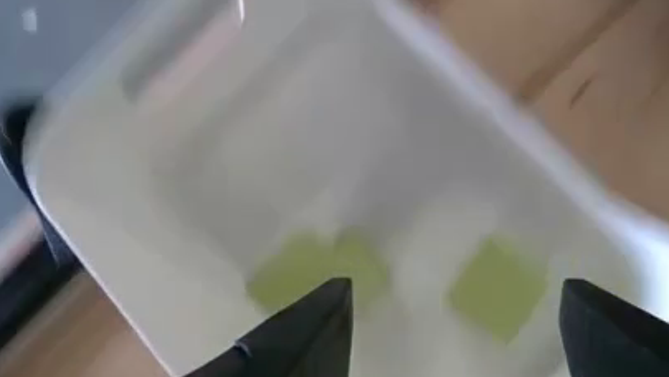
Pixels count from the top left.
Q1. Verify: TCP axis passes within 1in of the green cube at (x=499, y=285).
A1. No

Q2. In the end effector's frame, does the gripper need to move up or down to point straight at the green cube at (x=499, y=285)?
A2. Move down.

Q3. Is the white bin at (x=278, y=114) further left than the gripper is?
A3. Yes

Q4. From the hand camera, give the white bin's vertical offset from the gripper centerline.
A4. A correction of 0.5in up.

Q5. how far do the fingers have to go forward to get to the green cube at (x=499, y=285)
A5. 3.2in or so.

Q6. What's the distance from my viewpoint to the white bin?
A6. Maybe 9.7in.

